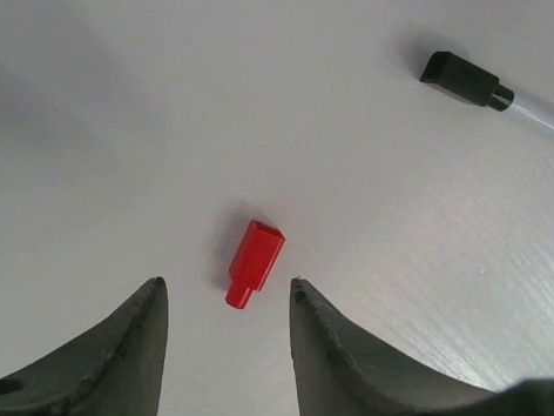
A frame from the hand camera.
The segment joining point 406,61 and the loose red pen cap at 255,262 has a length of 9.3 centimetres.
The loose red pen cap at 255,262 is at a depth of 19.3 centimetres.
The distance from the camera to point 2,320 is 18.7 centimetres.
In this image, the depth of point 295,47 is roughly 18.1 centimetres.
